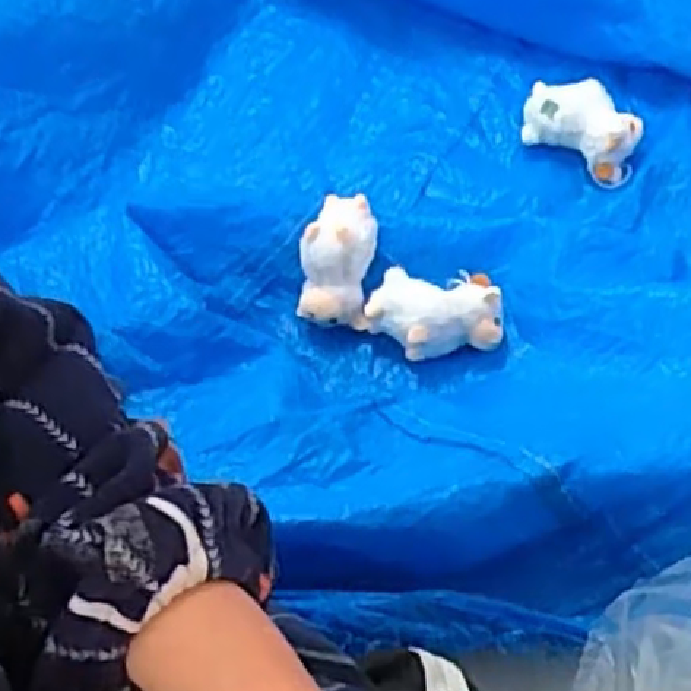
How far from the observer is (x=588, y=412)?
33.43 inches

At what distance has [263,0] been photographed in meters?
1.118

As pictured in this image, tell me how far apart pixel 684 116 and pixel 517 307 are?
29.7 centimetres

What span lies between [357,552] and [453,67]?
0.585 m

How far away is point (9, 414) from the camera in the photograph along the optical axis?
0.327m

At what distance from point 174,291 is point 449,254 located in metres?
0.279

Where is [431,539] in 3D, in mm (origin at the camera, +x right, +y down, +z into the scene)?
(65, 147, 733)

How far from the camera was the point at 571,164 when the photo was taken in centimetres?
102.0

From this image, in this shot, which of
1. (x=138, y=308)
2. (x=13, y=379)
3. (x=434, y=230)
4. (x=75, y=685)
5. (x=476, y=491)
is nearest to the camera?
(x=75, y=685)

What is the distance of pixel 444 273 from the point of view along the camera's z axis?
96.5 centimetres

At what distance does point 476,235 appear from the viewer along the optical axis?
0.957 m

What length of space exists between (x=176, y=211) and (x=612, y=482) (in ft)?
1.497

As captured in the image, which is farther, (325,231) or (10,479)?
(325,231)

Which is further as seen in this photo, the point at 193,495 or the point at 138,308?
the point at 138,308

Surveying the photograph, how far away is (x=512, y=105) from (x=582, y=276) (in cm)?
25.2

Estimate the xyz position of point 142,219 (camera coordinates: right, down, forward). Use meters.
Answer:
(-0.180, -0.111, 0.883)

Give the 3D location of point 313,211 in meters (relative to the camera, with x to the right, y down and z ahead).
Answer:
(-0.031, -0.129, 0.953)

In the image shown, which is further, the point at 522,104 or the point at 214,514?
the point at 522,104

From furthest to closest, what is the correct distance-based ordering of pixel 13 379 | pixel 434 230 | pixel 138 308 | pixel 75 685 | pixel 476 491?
1. pixel 434 230
2. pixel 138 308
3. pixel 476 491
4. pixel 13 379
5. pixel 75 685

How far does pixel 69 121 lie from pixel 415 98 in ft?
1.181

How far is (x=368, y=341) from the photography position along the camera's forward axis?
0.931 meters

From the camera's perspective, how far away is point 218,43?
1.080m

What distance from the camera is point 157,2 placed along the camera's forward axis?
103.7 centimetres
